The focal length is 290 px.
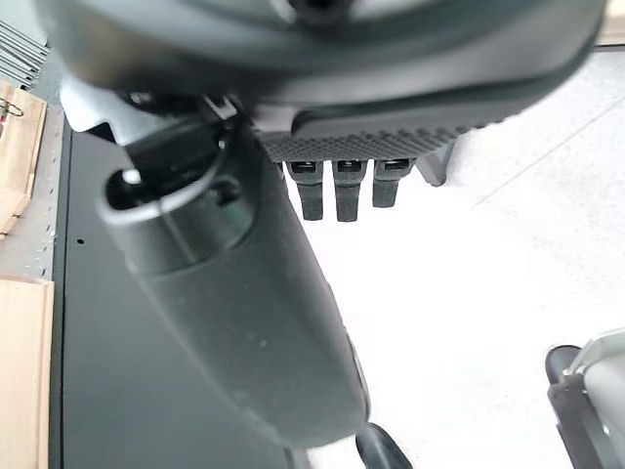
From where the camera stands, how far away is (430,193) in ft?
1.86

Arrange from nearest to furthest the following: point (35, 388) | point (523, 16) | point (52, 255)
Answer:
1. point (523, 16)
2. point (35, 388)
3. point (52, 255)

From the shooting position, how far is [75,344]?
0.38m

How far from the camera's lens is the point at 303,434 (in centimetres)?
6.7

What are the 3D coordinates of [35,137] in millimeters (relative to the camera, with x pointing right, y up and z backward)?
(-613, 234, -662)

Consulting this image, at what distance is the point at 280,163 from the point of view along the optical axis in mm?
93

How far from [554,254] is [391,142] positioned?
523 millimetres

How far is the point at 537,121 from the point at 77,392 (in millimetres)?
788

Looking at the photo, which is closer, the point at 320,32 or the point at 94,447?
the point at 320,32

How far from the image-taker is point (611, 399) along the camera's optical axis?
179mm

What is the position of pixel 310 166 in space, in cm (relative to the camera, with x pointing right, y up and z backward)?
(0.0, 3.3, -12.8)

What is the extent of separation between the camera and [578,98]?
486 mm

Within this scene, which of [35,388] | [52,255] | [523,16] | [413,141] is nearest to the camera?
[523,16]

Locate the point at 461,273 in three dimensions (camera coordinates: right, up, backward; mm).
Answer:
(260, -53, -505)

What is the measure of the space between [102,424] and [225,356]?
1.376 feet

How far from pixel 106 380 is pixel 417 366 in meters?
0.46

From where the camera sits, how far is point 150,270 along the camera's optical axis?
0.154ft

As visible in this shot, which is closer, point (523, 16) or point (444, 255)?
point (523, 16)

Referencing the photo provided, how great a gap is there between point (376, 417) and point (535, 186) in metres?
0.47

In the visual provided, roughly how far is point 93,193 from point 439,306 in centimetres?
65.9

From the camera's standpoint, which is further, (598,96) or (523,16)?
(598,96)

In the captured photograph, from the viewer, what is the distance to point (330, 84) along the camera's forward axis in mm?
47

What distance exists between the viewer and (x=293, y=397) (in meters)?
0.06
